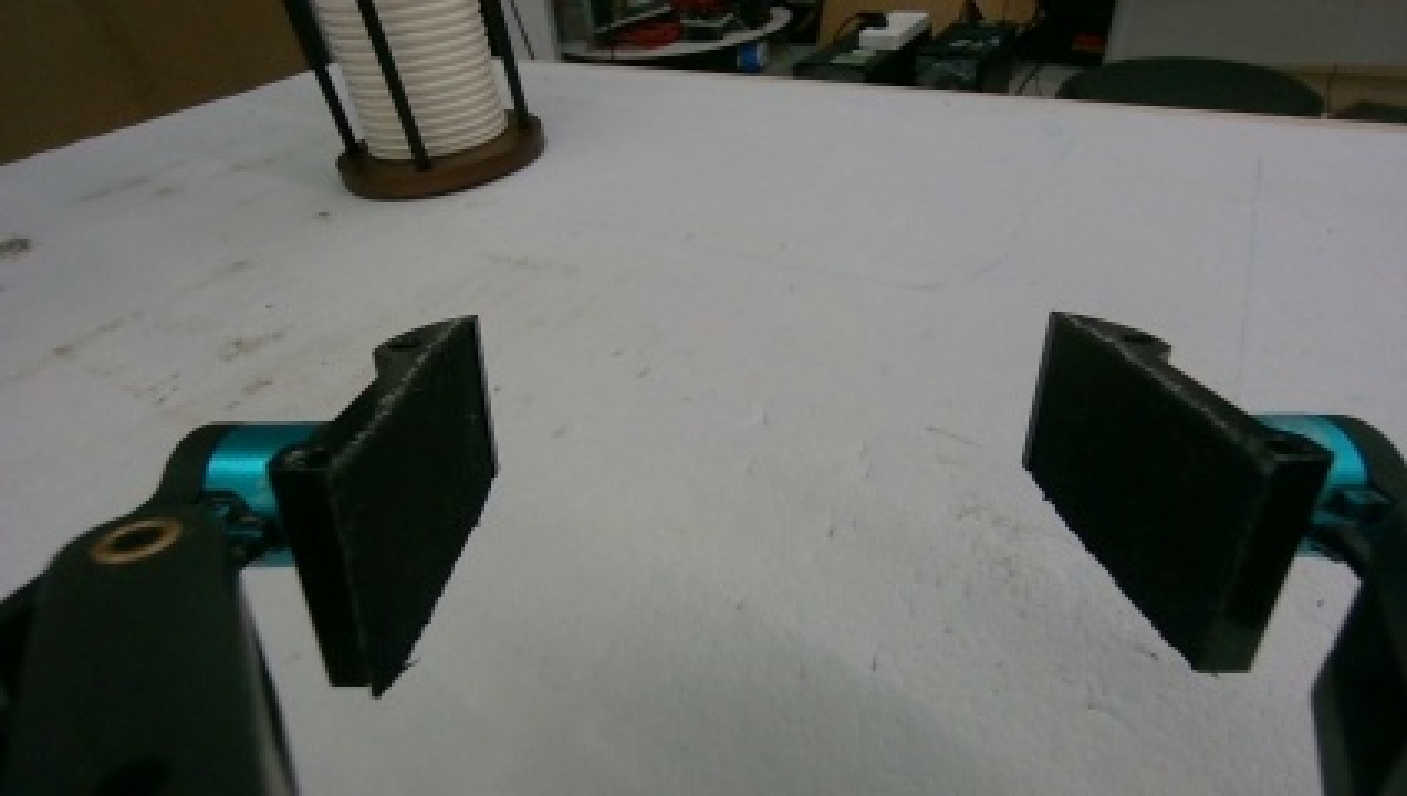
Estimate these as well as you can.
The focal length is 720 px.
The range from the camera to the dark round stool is 98 centimeters.
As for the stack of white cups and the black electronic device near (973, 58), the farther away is the black electronic device.
